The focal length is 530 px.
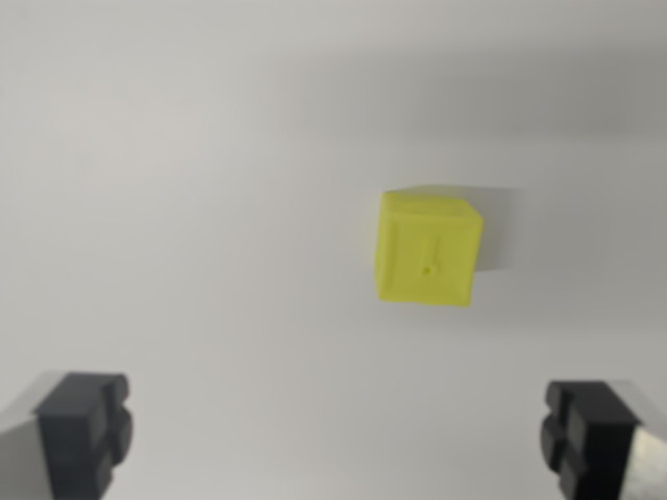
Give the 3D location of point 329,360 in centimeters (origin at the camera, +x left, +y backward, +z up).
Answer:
(0.8, -38.2, -7.9)

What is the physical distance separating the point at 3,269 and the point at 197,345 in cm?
14.0

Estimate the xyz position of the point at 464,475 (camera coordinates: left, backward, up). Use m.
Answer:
(-0.096, -0.413, -0.174)

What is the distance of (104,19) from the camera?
314 millimetres

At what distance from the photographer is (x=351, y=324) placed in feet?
1.22

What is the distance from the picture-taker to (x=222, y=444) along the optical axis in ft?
1.33

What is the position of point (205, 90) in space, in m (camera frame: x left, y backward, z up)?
(0.083, -0.325, 0.099)

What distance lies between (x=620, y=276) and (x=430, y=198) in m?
0.14

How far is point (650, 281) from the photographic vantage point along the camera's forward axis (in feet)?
1.18

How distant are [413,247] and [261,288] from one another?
0.12 m

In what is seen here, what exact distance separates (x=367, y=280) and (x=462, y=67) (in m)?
0.15

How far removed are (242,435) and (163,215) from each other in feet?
0.58

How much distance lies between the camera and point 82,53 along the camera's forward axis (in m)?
0.32

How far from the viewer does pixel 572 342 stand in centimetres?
37.5

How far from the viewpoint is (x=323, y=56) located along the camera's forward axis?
318 mm

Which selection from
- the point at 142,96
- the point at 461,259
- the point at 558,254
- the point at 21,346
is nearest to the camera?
the point at 461,259

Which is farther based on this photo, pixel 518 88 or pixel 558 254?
pixel 558 254

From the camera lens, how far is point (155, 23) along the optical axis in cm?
31.4

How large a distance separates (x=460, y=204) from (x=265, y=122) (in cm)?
13.2

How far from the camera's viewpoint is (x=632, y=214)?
0.34 metres

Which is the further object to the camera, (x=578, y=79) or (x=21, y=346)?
(x=21, y=346)

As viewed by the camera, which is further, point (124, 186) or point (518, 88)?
point (124, 186)

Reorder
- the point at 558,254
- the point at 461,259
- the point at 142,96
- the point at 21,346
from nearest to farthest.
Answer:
the point at 461,259 → the point at 142,96 → the point at 558,254 → the point at 21,346
